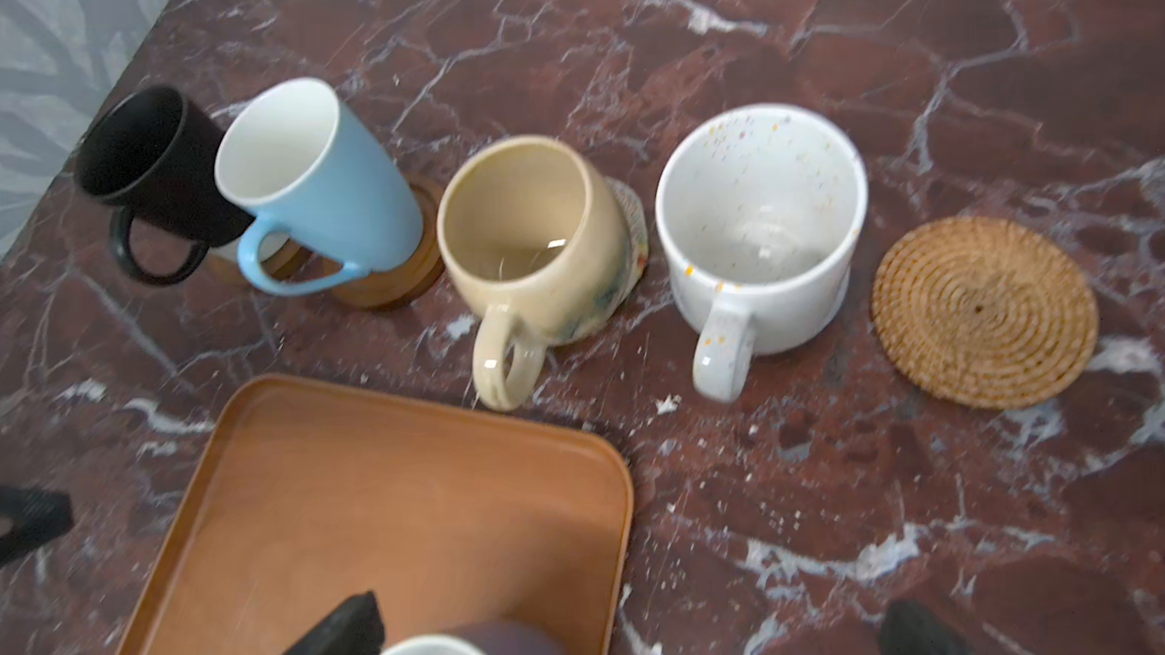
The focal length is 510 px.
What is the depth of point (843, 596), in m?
0.25
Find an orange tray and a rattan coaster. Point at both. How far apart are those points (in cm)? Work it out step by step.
Orange tray: at (390, 500), depth ≈ 32.0 cm
Rattan coaster: at (984, 310), depth ≈ 27.6 cm
Gap in the image plane ≈ 36.2 cm
Depth gap = 32.0 - 27.6 = 4.4 cm
Straight-line distance = √(gap in the image plane² + depth gap²) = √(36.2² + 4.4²) = 36.5 cm
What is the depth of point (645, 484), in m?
0.29
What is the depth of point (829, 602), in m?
0.25
